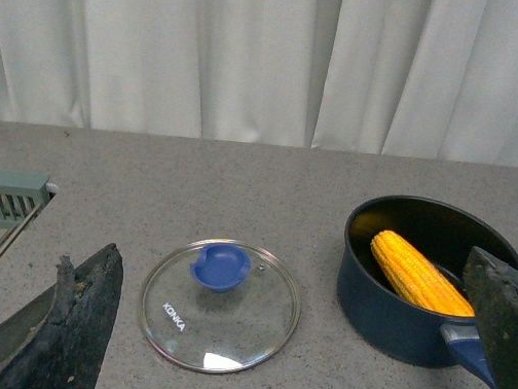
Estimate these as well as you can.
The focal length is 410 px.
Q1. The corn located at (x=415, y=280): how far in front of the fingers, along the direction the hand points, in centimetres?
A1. About 21.9 centimetres.

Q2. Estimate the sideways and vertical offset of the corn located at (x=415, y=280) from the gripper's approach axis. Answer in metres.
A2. Move 0.150 metres right and 0.209 metres down.

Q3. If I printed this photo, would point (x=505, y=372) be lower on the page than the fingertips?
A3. Yes.

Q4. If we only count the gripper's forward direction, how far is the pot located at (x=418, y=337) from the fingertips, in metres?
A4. The pot located at (x=418, y=337): 0.166 metres.

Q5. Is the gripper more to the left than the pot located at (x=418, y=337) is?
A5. yes

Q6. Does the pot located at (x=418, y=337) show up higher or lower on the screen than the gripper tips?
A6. The pot located at (x=418, y=337) is lower in the picture.

